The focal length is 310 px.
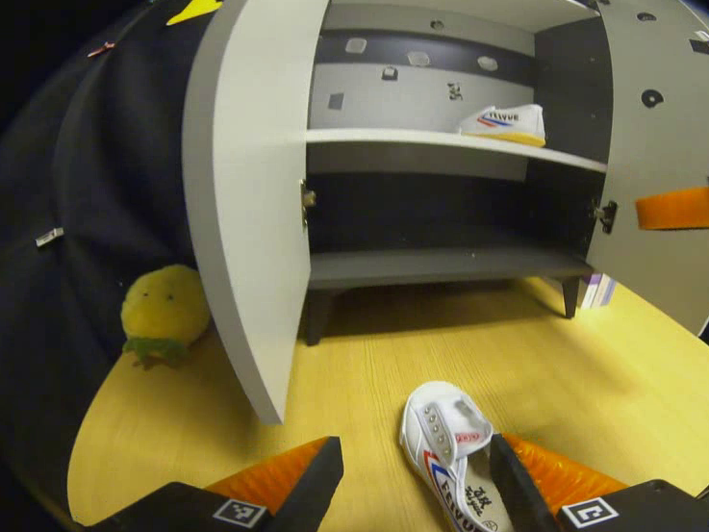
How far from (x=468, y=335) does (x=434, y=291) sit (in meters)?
0.150

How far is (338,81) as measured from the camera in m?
0.527

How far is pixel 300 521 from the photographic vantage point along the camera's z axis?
2.76 inches

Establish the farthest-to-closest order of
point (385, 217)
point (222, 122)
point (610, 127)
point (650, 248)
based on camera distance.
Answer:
point (385, 217), point (610, 127), point (650, 248), point (222, 122)

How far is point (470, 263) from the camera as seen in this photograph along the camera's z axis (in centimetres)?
41.8

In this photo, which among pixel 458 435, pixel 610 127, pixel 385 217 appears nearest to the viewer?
pixel 458 435

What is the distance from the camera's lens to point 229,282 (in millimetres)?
135

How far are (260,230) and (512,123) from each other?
1.260ft

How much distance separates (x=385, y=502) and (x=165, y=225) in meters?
0.791

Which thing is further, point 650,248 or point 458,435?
point 650,248

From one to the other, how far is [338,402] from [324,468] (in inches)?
9.37

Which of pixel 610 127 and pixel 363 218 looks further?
pixel 363 218

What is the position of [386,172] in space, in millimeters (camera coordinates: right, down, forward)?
(58, -218, 603)

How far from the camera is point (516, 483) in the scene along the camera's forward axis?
0.077 m

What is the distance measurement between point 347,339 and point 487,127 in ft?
1.432

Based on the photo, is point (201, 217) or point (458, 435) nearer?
point (201, 217)

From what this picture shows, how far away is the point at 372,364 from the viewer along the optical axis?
1.304ft

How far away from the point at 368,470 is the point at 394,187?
0.561m

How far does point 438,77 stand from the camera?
51.8 cm

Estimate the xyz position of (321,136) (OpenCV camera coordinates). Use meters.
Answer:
(-0.044, -0.169, 0.325)

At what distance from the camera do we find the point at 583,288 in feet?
1.575

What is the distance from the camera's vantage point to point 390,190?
2.023ft

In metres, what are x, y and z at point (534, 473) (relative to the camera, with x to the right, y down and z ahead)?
(0.066, 0.091, 0.077)
